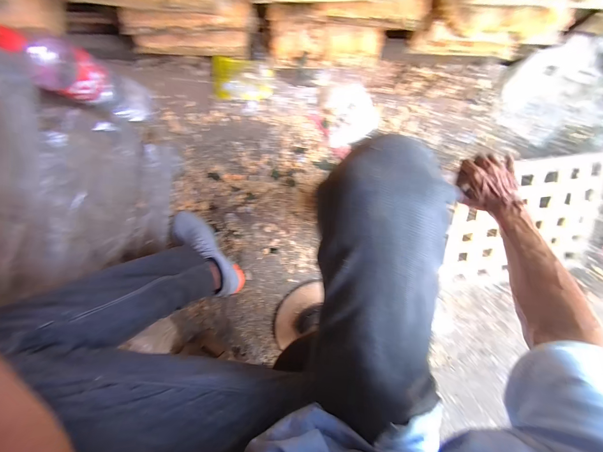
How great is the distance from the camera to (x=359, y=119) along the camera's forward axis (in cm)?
66.3

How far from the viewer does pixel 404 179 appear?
0.17 metres

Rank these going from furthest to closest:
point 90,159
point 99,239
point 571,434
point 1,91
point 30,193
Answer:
1. point 99,239
2. point 90,159
3. point 30,193
4. point 1,91
5. point 571,434

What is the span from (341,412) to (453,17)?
0.63 metres

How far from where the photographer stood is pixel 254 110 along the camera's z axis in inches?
25.89

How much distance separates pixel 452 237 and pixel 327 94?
47.7cm

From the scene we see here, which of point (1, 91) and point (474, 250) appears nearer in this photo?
point (1, 91)

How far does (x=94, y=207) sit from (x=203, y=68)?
0.41 meters

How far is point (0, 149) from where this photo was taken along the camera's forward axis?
0.36 metres

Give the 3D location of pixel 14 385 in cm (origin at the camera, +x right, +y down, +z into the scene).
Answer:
(-24.1, 13.5, 21.5)

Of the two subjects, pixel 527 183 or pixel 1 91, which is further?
pixel 527 183

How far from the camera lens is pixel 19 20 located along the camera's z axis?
1.357ft

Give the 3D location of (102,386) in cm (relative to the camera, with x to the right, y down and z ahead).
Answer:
(-22.8, 18.4, 29.3)

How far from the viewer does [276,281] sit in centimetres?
76.7

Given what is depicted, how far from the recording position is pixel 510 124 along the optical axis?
2.304ft

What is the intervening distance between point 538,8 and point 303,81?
43.6cm

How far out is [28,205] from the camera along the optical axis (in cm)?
40.2

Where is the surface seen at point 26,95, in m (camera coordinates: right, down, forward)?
(-0.405, -0.193, 0.376)

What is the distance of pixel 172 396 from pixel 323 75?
69.3 centimetres

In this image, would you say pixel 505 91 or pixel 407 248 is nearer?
pixel 407 248

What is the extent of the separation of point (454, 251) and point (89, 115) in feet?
2.85

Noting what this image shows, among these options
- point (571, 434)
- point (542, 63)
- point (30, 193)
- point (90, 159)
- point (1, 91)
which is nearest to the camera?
point (571, 434)

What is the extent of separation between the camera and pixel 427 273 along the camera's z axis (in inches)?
7.85
